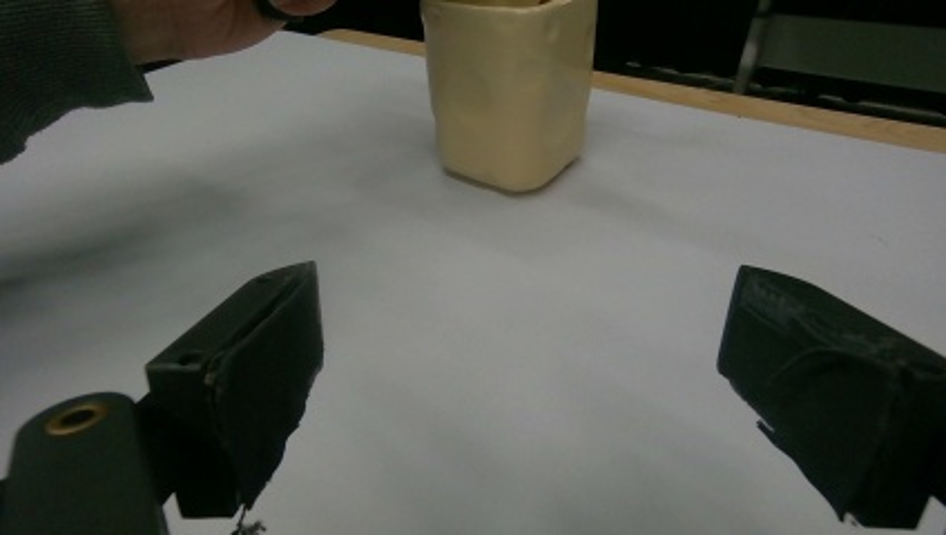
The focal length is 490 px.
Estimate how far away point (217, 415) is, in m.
0.063
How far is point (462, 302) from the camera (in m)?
0.243
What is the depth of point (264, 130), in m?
0.412
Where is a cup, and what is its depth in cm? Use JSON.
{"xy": [509, 47], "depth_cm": 24.7}
